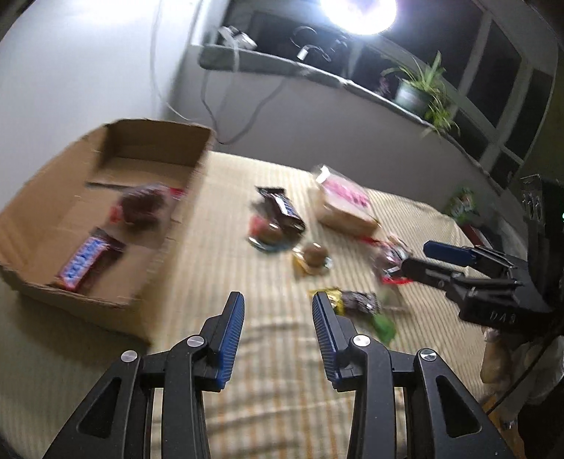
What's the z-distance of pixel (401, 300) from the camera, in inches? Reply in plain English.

Pixel (401, 300) has a depth from the camera of 9.1 in.

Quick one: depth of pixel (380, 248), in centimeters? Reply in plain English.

Pixel (380, 248) lies at roughly 26.2 cm from the camera.

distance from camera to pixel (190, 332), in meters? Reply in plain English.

The distance from the camera to pixel (190, 332) is 0.142 m.

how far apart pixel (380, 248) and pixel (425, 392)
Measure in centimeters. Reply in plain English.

A straight line from pixel (380, 248) to pixel (425, 392) would be 23.3 cm long.

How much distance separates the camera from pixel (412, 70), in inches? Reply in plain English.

The estimated depth of pixel (412, 70) from the camera is 41.0 in.

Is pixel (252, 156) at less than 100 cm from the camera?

yes

